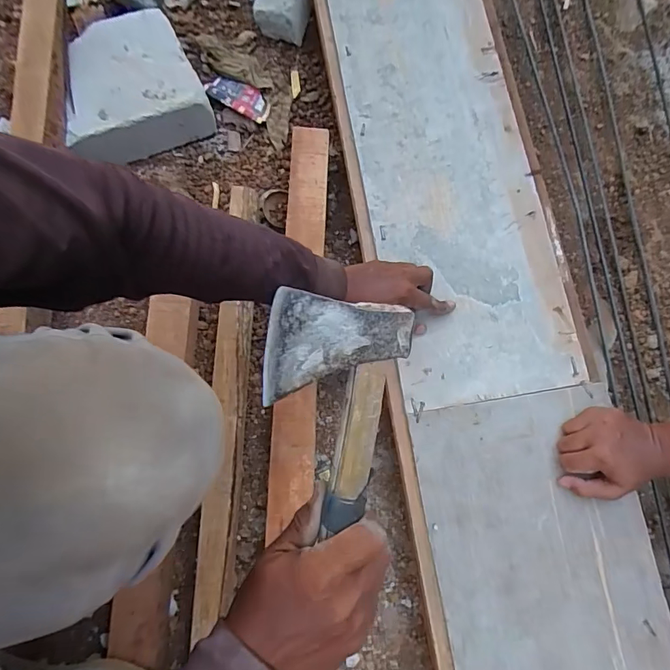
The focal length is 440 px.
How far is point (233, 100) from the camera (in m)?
0.747
